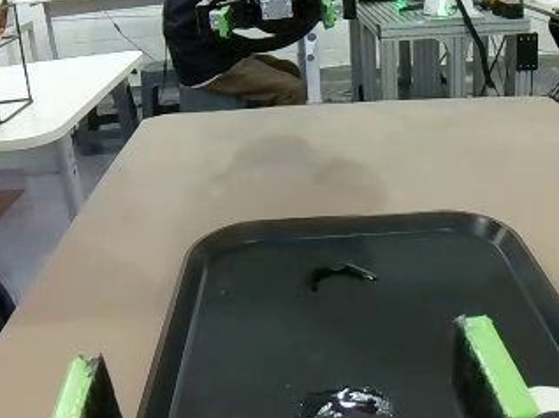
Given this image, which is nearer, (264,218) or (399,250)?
(399,250)

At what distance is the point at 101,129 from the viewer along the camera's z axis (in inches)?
133.46

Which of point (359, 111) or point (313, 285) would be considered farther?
point (359, 111)

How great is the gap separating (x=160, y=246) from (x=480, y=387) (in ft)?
1.46

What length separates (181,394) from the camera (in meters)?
0.37

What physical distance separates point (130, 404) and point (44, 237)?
88.74 inches

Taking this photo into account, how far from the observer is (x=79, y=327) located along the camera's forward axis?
44.3 centimetres

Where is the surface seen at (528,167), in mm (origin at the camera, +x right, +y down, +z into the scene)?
(264, -41, 640)

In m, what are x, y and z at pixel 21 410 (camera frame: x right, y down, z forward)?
(-0.159, 0.128, 0.362)

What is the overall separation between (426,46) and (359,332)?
225.8 cm

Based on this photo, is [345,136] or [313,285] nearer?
[313,285]

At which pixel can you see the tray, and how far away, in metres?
(231, 306), 0.457 metres

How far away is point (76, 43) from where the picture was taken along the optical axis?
3.63 metres

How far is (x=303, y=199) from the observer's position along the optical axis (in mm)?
609

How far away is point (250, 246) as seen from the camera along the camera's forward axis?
0.54 meters

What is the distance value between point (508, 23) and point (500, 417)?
2400 mm

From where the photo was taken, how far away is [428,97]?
256.7 cm

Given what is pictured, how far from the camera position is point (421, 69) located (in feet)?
8.29
